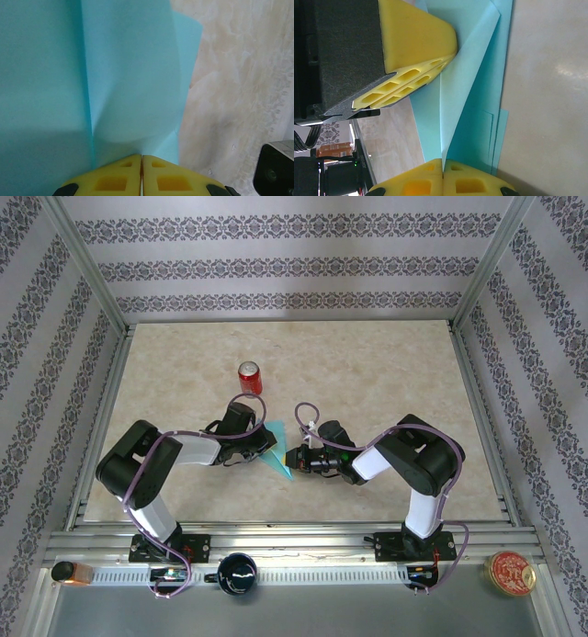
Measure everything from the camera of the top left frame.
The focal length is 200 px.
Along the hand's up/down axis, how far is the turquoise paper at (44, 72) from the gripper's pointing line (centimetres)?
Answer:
5.3 cm up
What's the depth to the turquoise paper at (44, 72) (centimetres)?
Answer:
roughly 5.5 cm
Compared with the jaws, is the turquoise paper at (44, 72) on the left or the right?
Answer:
left
